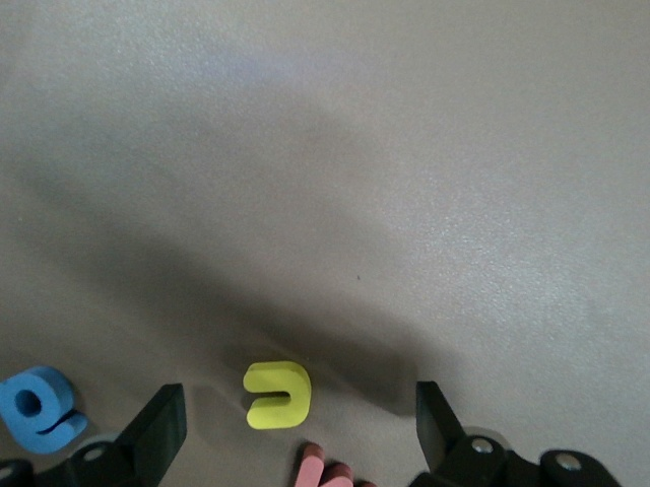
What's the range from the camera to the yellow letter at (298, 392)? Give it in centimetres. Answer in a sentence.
Seen from the camera, the yellow letter at (298, 392) lies at a depth of 14.6cm.
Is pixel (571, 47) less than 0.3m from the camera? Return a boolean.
true
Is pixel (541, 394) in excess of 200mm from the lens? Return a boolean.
false
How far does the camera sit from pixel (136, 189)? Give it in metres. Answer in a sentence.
From the lens, pixel (136, 189) is about 0.146m away.
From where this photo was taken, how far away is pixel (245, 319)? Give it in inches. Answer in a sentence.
Along the camera's viewing axis, pixel (245, 319) is 5.9in out.
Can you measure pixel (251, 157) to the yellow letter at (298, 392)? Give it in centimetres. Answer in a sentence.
The yellow letter at (298, 392) lies at a distance from pixel (251, 157) of about 8.8cm.
